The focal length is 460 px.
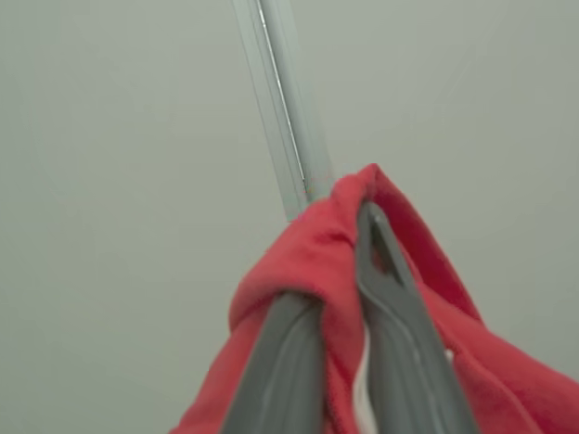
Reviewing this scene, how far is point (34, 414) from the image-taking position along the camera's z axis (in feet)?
1.458

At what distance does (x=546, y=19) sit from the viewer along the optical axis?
57.4cm

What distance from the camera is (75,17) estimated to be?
1.645 feet

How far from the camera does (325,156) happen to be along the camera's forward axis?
0.520 metres

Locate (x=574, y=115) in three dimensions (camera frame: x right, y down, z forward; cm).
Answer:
(39.0, -13.8, 56.5)

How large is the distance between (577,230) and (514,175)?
0.380 feet

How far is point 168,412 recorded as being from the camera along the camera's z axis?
469 mm

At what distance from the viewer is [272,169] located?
1.718ft

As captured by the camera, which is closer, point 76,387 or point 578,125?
point 76,387

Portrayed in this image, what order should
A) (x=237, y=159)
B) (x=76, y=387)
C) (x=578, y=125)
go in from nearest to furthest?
(x=76, y=387)
(x=237, y=159)
(x=578, y=125)

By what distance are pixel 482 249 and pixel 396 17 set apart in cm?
31.2

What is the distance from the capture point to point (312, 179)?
52.0 cm

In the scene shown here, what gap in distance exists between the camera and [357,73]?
532mm

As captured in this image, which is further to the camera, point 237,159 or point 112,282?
point 237,159

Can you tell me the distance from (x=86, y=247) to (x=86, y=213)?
0.106 feet

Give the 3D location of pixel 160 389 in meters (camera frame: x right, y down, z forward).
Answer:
(-0.122, 0.168, 0.469)

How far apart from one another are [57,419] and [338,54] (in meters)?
0.469
